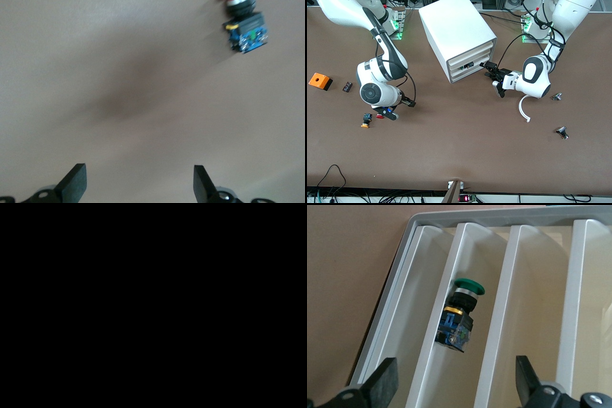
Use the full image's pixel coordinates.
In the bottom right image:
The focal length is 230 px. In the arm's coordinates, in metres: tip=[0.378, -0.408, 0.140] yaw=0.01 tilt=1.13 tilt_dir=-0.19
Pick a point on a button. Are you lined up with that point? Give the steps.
Button: at (458, 319)
Where the gripper would land if lowered straight down: (329, 325)
Gap right in the image ≈ 0.072 m
Gap up in the image ≈ -0.005 m (measured in the arm's xy plane; from this camera angle, the point appears above the landing spot)
Image right, in the arm's axes = (cos(yaw), sin(yaw)) = (cos(0.01), sin(0.01)) = (1.000, 0.010)
Image up, in the arm's axes = (-sin(yaw), cos(yaw)) = (-0.010, 1.000)
Move = gap right × image right + gap up × image up = 0.072 × (1.000, 0.010) + (-0.005) × (-0.010, 1.000) = (0.072, -0.004) m
New position = tip + move = (0.378, -0.408) + (0.072, -0.004) = (0.450, -0.412) m
Distance to move = √(0.072² + (-0.004)²) = 0.072 m
Lined up (within 0.02 m)? 0.072 ≥ 0.02, so no
